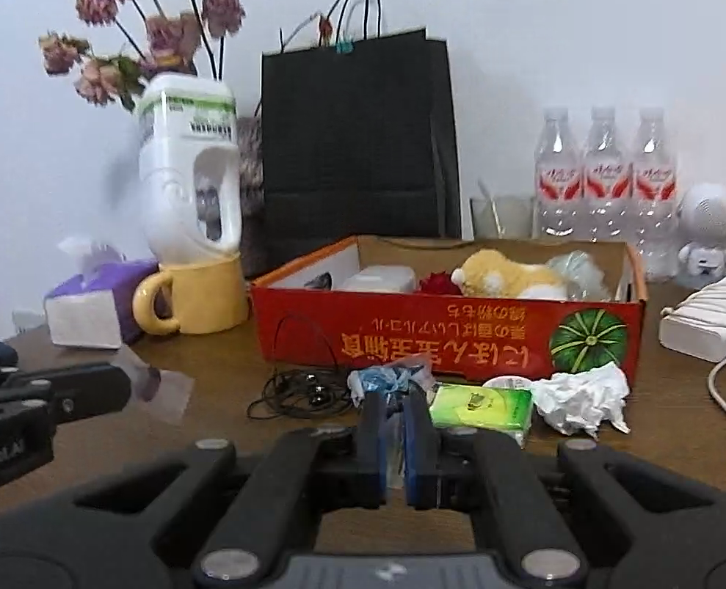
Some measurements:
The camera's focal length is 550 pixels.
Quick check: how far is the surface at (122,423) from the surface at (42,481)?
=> 8.7 cm.
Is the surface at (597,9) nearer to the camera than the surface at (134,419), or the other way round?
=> The surface at (134,419).
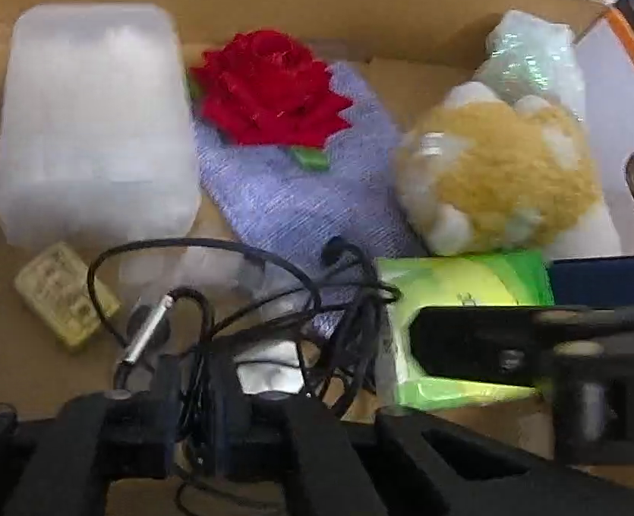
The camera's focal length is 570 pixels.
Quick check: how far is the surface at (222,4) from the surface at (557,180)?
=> 15.3 cm.
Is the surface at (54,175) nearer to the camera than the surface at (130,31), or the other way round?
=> The surface at (54,175).
